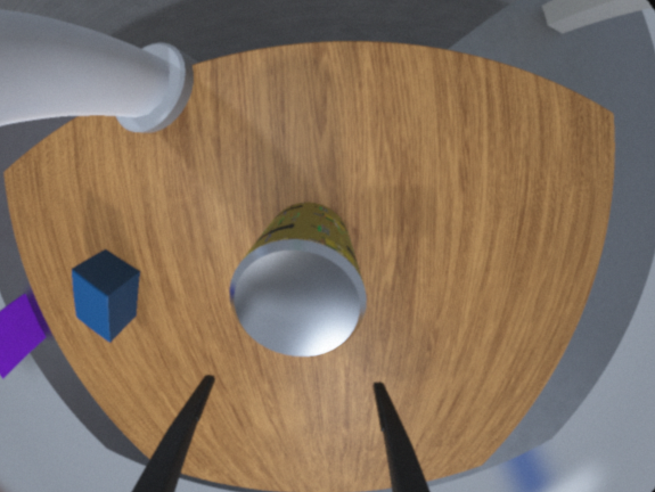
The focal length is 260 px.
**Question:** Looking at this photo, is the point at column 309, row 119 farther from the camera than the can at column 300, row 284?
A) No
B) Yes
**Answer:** B) Yes

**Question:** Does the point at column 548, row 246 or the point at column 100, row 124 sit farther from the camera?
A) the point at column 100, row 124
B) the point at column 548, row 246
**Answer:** B) the point at column 548, row 246

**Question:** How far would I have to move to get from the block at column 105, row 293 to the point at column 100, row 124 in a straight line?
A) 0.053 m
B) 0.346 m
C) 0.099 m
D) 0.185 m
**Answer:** D) 0.185 m

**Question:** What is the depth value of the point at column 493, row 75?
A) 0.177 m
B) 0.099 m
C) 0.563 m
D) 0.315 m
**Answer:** A) 0.177 m

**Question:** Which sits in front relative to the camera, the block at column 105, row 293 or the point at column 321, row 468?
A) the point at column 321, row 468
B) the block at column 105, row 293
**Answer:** B) the block at column 105, row 293

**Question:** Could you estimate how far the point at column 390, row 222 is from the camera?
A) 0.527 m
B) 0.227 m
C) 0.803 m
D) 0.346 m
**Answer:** B) 0.227 m

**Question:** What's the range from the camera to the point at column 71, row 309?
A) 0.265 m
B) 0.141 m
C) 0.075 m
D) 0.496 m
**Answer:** A) 0.265 m

